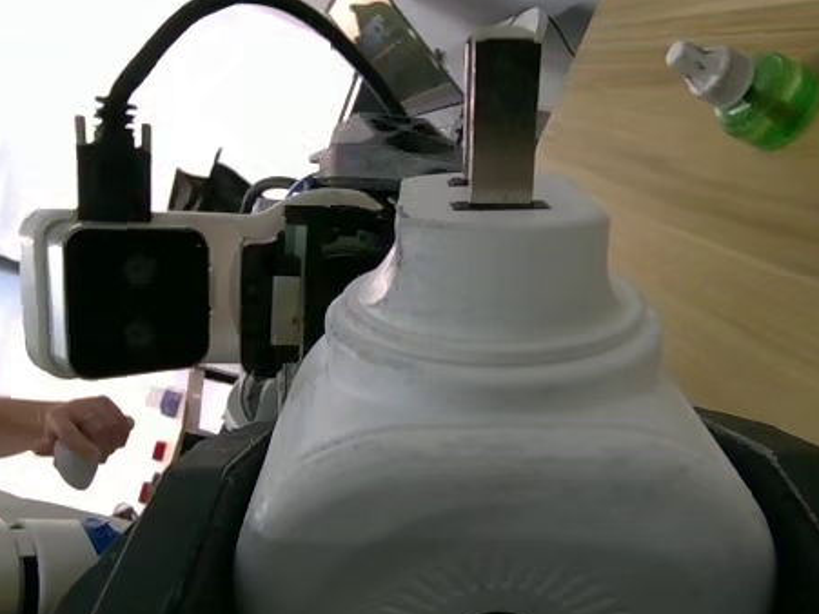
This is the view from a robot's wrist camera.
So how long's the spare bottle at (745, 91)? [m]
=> About 0.082 m.
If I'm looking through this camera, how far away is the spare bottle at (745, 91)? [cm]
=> About 37.0 cm.
